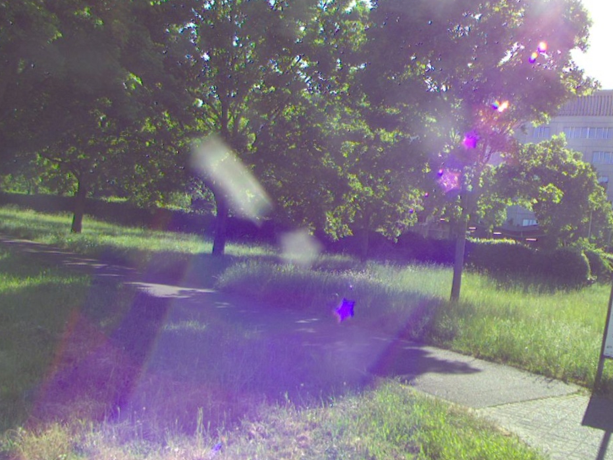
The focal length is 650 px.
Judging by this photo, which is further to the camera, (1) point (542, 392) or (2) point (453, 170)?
(2) point (453, 170)

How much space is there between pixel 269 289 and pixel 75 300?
4703mm

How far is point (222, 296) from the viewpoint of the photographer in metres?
13.2

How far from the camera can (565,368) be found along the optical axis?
307 inches

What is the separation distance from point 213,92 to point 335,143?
6.42m

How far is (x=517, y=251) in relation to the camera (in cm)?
3666

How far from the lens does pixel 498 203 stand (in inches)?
658

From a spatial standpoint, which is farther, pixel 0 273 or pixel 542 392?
pixel 0 273

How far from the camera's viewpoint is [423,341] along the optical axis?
31.0 ft

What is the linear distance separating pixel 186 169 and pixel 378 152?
6.62 metres

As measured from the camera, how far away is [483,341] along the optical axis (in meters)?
8.82

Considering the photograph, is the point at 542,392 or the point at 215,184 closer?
the point at 542,392

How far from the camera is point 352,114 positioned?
25236 millimetres

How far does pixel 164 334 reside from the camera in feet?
24.1

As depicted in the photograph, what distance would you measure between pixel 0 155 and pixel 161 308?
76.0 feet

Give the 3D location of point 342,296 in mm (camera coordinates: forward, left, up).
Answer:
(12344, -700, -1213)

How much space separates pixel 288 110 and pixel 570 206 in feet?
69.3

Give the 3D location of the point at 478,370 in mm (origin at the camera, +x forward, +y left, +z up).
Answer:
(7665, -2093, -1636)

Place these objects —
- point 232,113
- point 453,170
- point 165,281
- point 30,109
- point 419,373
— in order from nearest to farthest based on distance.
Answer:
point 419,373 → point 165,281 → point 453,170 → point 30,109 → point 232,113

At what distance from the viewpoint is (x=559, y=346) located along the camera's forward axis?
27.1 ft

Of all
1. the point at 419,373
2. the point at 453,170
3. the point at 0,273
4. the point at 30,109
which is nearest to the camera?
the point at 419,373

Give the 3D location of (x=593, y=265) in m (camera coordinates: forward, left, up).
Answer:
(37.92, -17.50, -2.08)

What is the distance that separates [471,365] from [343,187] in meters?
15.2
